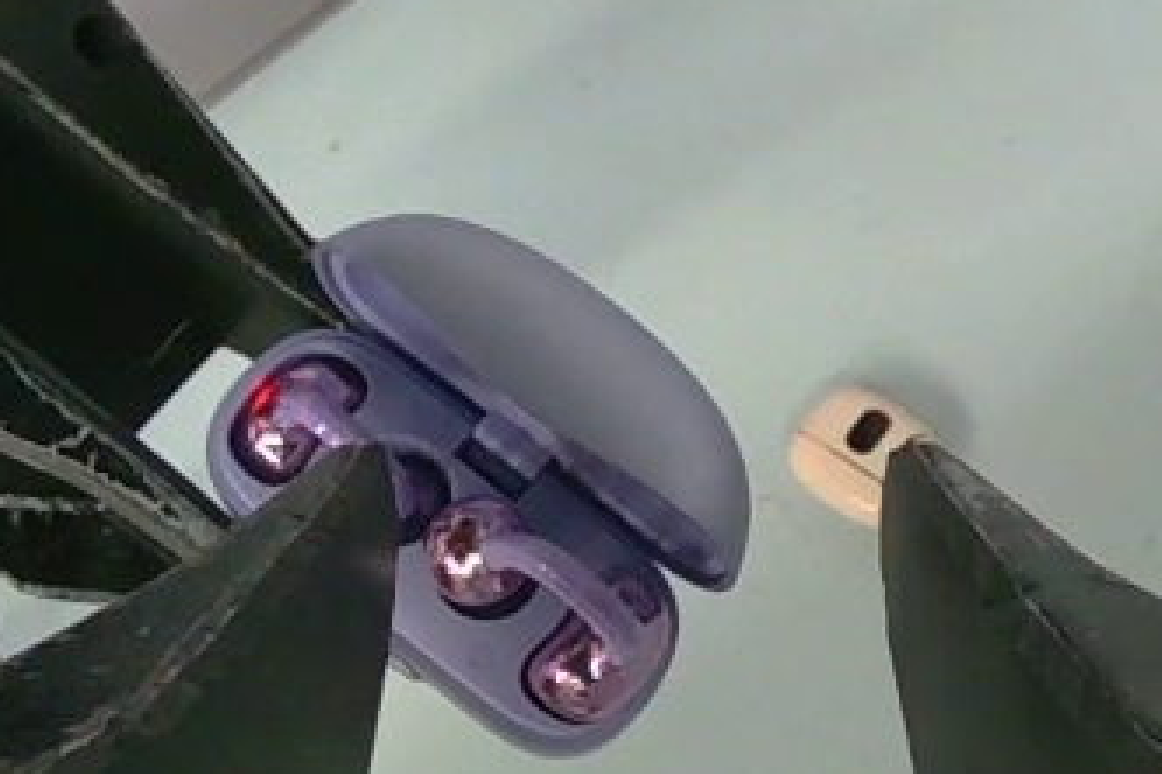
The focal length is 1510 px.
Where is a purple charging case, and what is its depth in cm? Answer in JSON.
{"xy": [540, 411], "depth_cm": 16.7}
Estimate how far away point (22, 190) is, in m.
0.226
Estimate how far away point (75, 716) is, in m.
0.079
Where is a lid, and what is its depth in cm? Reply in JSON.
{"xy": [439, 281], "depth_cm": 17.0}
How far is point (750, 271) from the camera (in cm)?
63.4
